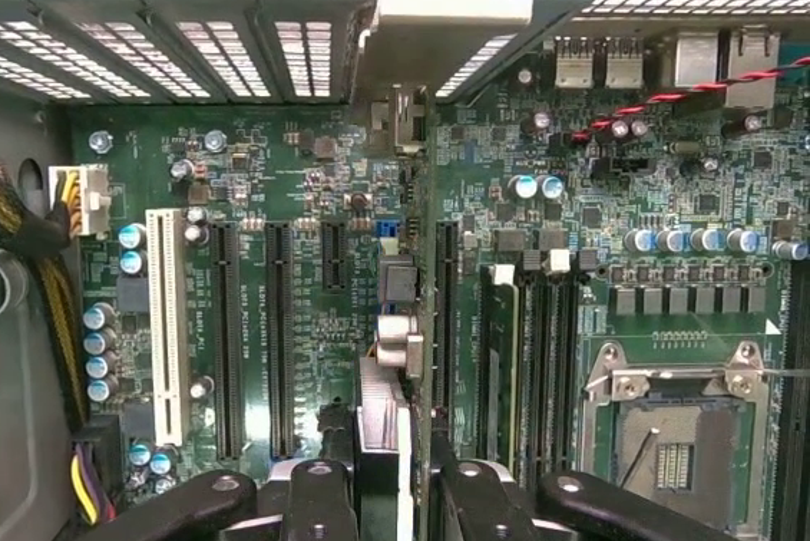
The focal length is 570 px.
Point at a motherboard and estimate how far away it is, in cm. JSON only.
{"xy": [591, 283], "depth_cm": 21.7}
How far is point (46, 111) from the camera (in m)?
0.196
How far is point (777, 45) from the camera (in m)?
0.182
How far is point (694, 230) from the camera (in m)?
0.217
